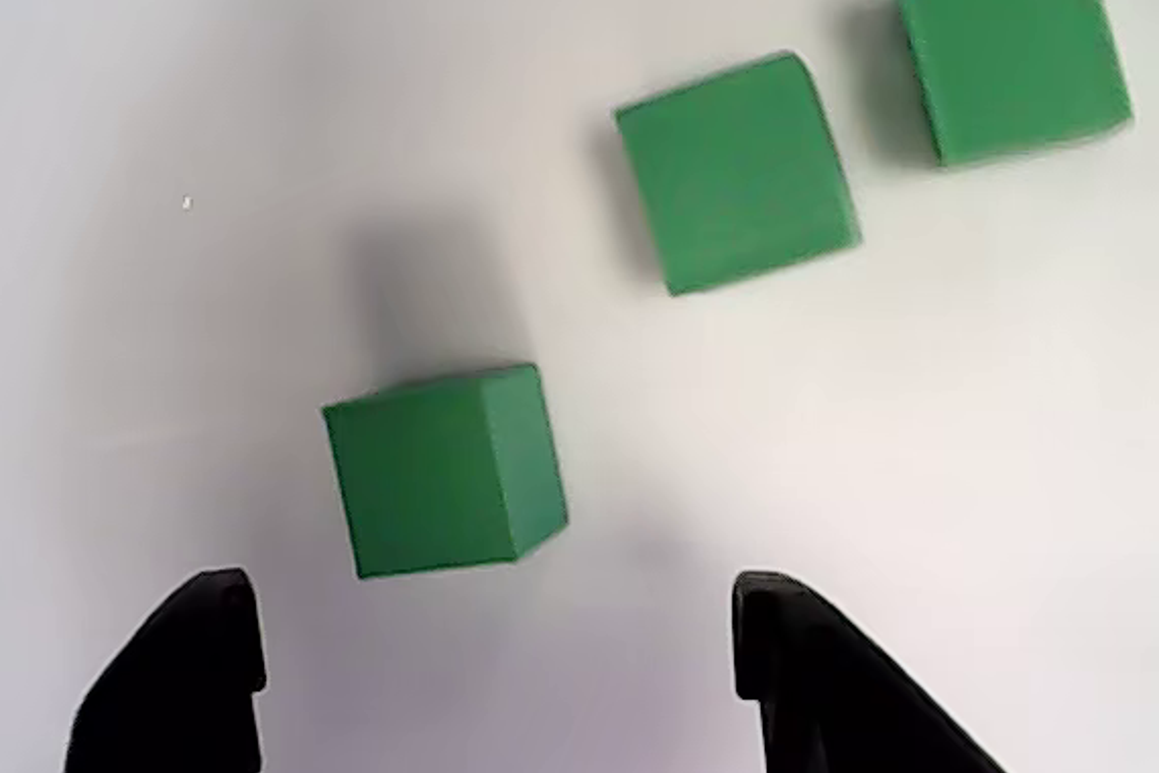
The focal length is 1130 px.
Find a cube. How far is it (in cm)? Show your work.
Position in the image: (448, 464)
Endpoints: (429, 383), (466, 565)
Size in the image = sqrt((466 - 429)^2 + (565 - 383)^2) = 186 px
True size ≈ 2.1 cm
Distance from the camera = focal length * true size / size in the image = 1130 * 2.1 / 186 = 12.8 cm
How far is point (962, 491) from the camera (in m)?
0.134
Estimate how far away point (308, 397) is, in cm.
15.6
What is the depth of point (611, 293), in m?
0.144
